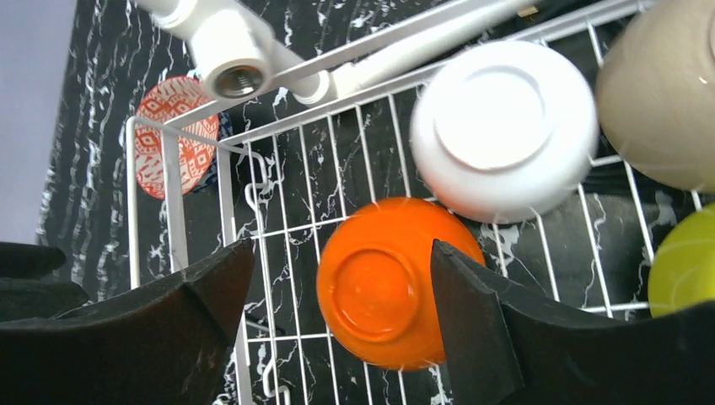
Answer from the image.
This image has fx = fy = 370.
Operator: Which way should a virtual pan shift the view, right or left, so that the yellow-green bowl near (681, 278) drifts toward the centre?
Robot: right
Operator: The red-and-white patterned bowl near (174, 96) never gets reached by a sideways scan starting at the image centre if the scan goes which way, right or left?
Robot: right
